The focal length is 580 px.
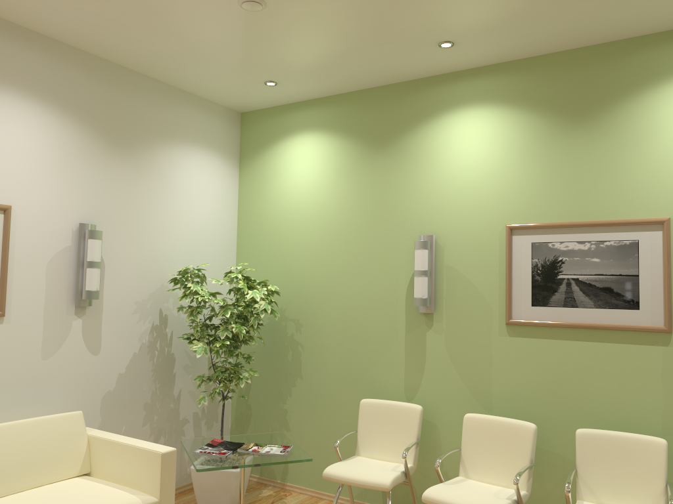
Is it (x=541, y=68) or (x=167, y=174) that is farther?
(x=167, y=174)

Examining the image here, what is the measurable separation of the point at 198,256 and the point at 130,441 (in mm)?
1861

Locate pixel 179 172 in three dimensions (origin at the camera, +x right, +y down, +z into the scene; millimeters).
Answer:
(-1312, -660, 4857)

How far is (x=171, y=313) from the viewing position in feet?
15.6

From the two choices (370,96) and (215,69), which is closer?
(215,69)

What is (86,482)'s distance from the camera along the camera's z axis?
3.48m

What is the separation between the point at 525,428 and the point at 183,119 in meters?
3.56

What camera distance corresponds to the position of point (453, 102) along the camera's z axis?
4361 mm

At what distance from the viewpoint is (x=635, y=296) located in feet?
11.8

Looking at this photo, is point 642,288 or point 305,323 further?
point 305,323

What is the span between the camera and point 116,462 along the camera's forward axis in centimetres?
355

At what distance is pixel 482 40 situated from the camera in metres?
3.82

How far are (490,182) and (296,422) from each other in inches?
99.8

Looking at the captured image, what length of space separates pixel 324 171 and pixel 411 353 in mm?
1687

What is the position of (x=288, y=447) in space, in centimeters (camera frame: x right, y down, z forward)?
(-32, 132, 392)

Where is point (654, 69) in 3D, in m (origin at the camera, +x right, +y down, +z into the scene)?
(1.99, -1.14, 3.64)

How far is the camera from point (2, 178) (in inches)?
143

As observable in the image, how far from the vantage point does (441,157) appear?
4.38 metres

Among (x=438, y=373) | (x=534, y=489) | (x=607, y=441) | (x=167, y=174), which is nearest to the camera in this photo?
(x=607, y=441)

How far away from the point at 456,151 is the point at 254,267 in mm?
2098

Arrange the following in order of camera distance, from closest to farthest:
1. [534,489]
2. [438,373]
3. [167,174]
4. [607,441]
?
[607,441] < [534,489] < [438,373] < [167,174]

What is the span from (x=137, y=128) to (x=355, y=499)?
3363mm

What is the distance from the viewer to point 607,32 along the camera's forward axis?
144 inches
